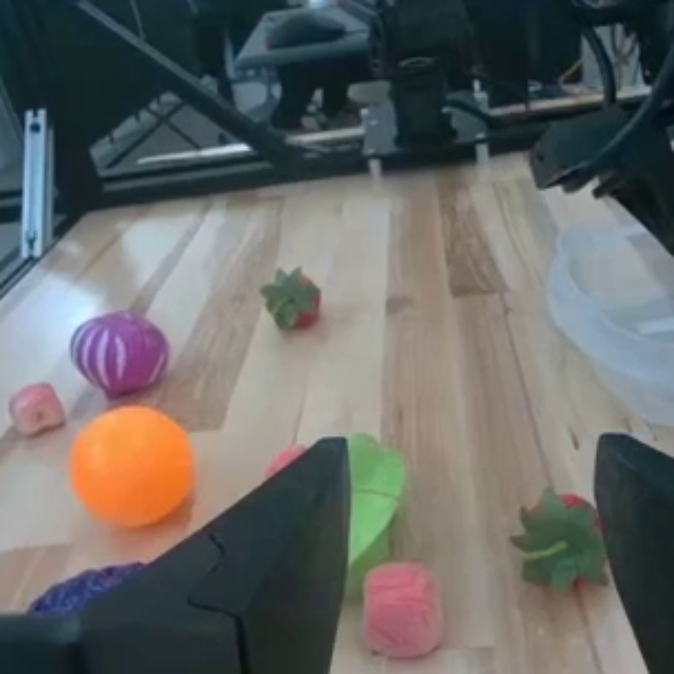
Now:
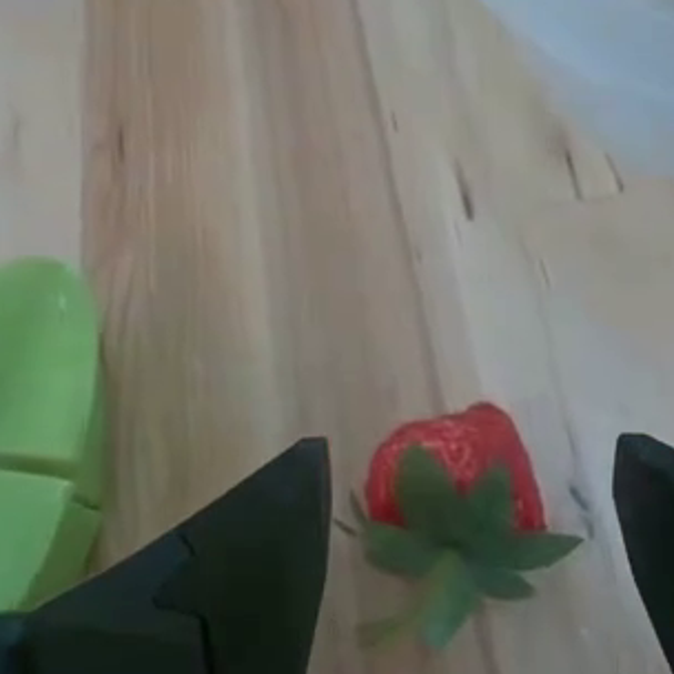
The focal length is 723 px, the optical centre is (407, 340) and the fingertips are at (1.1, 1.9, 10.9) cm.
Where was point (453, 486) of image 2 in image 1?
[566, 506]
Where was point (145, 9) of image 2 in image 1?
[413, 366]
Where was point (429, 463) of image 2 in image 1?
[556, 498]
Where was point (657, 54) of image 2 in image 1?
[660, 358]
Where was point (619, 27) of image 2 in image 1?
[641, 348]
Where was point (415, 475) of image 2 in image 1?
[544, 509]
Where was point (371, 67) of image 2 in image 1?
[526, 390]
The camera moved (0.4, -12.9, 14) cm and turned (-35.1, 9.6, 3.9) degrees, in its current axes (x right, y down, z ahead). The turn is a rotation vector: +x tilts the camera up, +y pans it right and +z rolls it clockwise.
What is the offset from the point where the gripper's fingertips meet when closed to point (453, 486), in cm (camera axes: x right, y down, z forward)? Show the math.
Match in image 1: (566, 506)
Lens distortion: small
With the camera's turn undone = (566, 506) rotated by (35.1, -9.6, -3.9) degrees = (439, 38)
Parallax in y = 38 - 486 = -448 px
Pixels from centre = 38 - 340 = -302 px
Depth = (focal length * move down - pixels from centre * move ahead) / parallax = (723 * (-12.9) - (-302) * 14) / (-448) = (-9326.7 - (-4228)) / (-448) = -5098.7 / (-448) = 11.4 cm
Right of the camera = (x - centre x) * depth / focal length = (453 - 407) * 11.4 / 723 = 0.7 cm
Down from the camera = (y - centre y) * depth / focal length = (486 - 340) * 11.4 / 723 = 2.3 cm
Offset = (right, down, depth) - fingertips = (0.7, 2.3, 11.4) - (1.1, 1.9, 10.9) = (-0.4, 0.4, 0.5) cm
Would the fingertips close on that exact spot? yes
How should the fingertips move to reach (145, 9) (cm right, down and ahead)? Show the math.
Match in image 1: (413, 366)
Lens distortion: small
With the camera's turn undone = (413, 366) rotated by (35.1, -9.6, -3.9) degrees = (260, -130)
Parallax in y = -130 - 9 = -139 px
Pixels from centre = -130 - 340 = -470 px
Depth = (focal length * move down - pixels from centre * move ahead) / parallax = (723 * (-12.9) - (-470) * 14) / (-139) = (-9326.7 - (-6580)) / (-139) = -2746.7 / (-139) = 19.8 cm
Right of the camera = (x - centre x) * depth / focal length = (145 - 407) * 19.8 / 723 = -7.2 cm
Down from the camera = (y - centre y) * depth / focal length = (9 - 340) * 19.8 / 723 = -9.1 cm
Offset = (right, down, depth) - fingertips = (-7.2, -9.1, 19.8) - (1.1, 1.9, 10.9) = (-8.3, -11.0, 8.9) cm
Would the fingertips close on that exact spot? no
